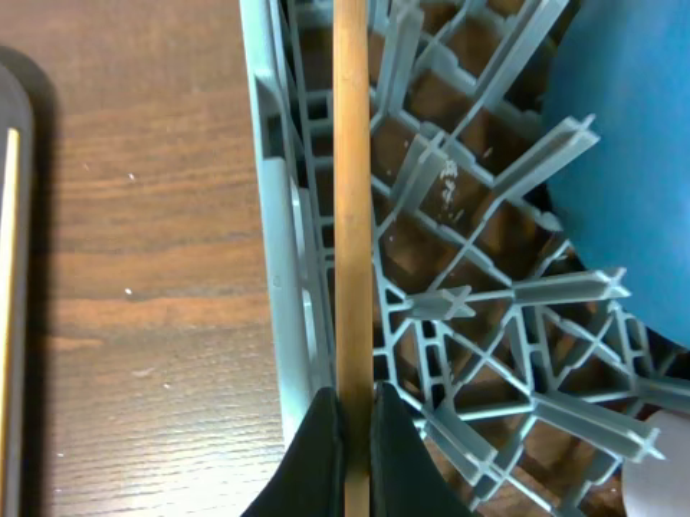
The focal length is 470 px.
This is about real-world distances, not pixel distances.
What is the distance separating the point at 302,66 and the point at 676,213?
0.608ft

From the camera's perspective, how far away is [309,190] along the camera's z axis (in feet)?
0.773

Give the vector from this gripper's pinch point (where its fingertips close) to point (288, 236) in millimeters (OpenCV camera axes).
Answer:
(-18, -41, 54)

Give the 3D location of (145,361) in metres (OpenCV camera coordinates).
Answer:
(-0.103, 0.053, 0.240)

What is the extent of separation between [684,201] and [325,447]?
0.155 meters

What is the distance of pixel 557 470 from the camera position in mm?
232

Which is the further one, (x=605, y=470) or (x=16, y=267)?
(x=16, y=267)

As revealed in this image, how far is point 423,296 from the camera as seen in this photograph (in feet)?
0.638

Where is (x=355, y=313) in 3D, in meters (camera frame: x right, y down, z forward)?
(0.002, 0.012, 0.098)

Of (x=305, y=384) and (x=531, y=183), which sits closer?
(x=305, y=384)

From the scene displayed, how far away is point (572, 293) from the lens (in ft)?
0.566

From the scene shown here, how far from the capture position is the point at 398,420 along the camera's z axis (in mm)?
80

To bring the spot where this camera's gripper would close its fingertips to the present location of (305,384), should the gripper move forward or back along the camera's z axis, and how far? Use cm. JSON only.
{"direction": "forward", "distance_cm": 4.9}

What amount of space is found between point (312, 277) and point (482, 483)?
130 millimetres

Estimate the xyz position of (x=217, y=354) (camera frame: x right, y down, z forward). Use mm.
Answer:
(-66, 49, 241)

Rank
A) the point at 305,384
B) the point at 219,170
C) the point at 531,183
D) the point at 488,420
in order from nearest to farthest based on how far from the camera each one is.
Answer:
the point at 305,384
the point at 531,183
the point at 488,420
the point at 219,170

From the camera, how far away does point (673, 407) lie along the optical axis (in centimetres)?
20.1

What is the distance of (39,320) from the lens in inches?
9.52

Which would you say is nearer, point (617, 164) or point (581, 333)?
point (617, 164)

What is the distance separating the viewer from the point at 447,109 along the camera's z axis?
25.4 cm

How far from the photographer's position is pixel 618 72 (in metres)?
0.169

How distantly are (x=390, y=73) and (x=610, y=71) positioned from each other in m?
0.087

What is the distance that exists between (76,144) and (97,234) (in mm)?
53

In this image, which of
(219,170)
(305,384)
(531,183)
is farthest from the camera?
(219,170)

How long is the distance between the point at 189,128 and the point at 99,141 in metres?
0.049

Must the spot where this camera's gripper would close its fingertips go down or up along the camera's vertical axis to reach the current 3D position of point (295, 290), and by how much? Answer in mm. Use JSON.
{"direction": "up", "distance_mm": 24}

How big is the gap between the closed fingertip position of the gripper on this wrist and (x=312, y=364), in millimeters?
58
